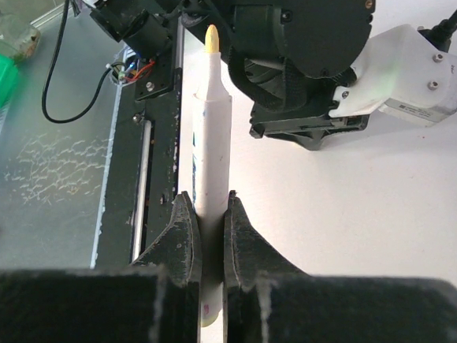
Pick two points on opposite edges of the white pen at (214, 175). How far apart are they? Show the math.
True size ~ 1.1 cm
Edge pixels: (193, 175), (228, 175)
Apparent size = 228 - 193 = 35 px
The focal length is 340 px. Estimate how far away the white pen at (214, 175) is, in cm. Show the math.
Distance = focal length * true size / apparent size = 340 * 1.1 / 35 = 10.7 cm
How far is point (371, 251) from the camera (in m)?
0.301
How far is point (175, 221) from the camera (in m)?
0.110
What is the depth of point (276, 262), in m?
0.080
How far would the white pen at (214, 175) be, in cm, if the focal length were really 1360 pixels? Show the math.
Distance = focal length * true size / apparent size = 1360 * 1.1 / 35 = 42.7 cm
